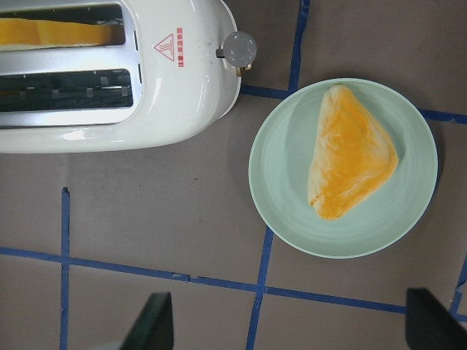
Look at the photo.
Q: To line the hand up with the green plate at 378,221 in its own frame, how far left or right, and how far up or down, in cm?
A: Right 12.4 cm, then down 3.9 cm.
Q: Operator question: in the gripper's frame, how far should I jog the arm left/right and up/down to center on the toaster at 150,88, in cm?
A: Left 8.6 cm, then up 9.7 cm.
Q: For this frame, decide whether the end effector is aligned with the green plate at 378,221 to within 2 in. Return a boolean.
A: False
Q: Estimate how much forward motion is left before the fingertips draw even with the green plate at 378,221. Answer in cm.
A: 27.4 cm.
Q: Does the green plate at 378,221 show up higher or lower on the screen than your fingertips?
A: Higher.
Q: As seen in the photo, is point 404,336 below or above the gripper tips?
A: Below.
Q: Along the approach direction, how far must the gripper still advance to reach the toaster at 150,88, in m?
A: 0.113 m.
